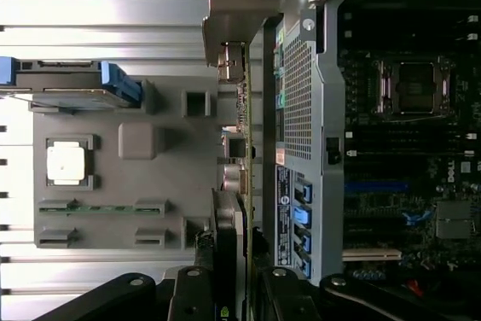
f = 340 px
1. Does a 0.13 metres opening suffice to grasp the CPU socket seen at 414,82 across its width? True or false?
True.
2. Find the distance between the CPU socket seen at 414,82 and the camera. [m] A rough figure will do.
Around 0.40 metres.
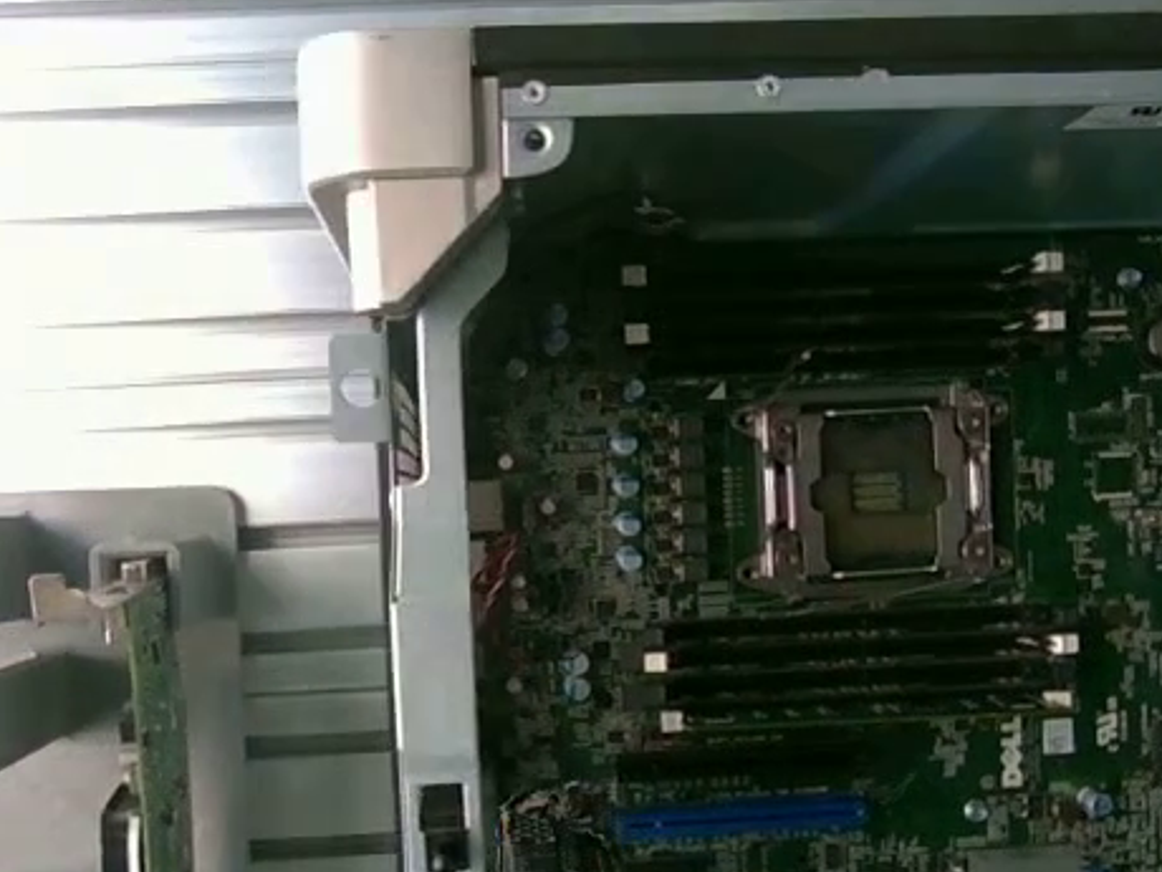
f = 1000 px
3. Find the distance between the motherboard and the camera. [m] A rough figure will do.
Around 0.36 metres.
